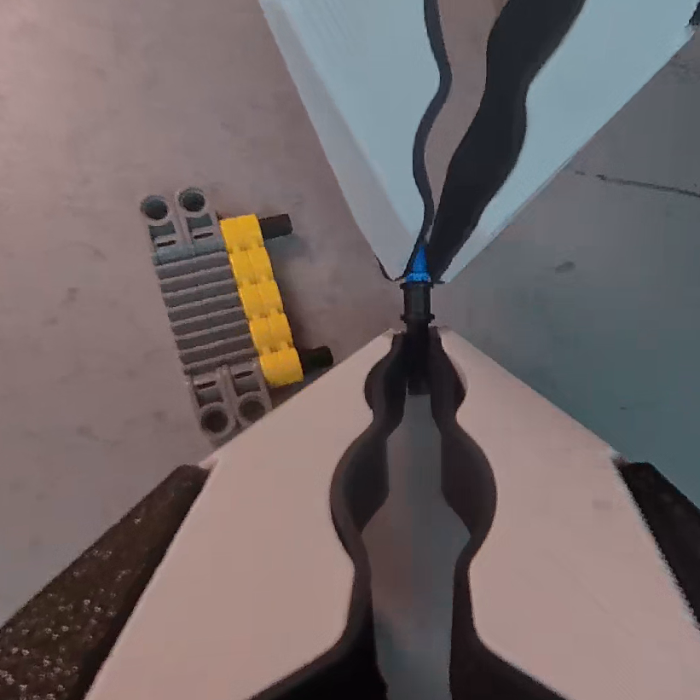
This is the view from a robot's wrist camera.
In the depth comparison of the black connector located at x=415, y=299 and the surface at x=599, y=27, the closer one is the surface at x=599, y=27.
In camera coordinates, the surface at x=471, y=697 has a depth of 7 cm.
Of the surface at x=107, y=263 and the surface at x=492, y=173, the camera is farther from the surface at x=107, y=263.
Measured from the camera, the surface at x=382, y=360 is 12 cm away.
Measured from the camera, the farther of the surface at x=673, y=550 and the surface at x=181, y=440 is the surface at x=181, y=440.
